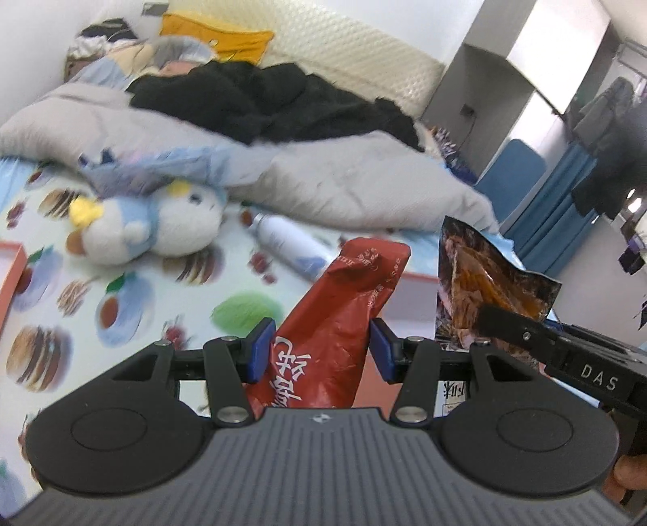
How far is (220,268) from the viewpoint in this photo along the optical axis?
0.470 metres

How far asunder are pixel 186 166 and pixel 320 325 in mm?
343

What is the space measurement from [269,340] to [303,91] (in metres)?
0.872

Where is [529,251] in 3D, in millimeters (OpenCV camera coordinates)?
(1724, -27, 2111)

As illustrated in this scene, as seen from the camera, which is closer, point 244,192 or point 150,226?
point 150,226

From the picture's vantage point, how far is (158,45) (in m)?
0.921

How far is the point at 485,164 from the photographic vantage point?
182.0 cm

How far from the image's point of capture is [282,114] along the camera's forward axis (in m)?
0.745

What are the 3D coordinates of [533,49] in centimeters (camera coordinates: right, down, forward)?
(125.7, -122.6, 115.9)

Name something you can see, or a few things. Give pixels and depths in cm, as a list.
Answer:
- white spray bottle (291,247): 51.2 cm
- red snack packet (335,323): 14.6 cm
- plush penguin (149,230): 37.1 cm

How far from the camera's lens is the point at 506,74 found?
4.959 feet

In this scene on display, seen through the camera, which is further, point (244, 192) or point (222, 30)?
point (222, 30)

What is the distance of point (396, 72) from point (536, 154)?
1.035 m

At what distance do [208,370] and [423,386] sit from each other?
0.060m

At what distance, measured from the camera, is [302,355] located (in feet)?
0.449

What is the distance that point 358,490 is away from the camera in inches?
1.54

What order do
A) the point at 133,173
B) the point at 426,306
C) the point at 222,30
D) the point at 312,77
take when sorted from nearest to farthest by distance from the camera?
the point at 133,173 < the point at 426,306 < the point at 312,77 < the point at 222,30

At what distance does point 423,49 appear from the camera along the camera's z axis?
1.623 meters
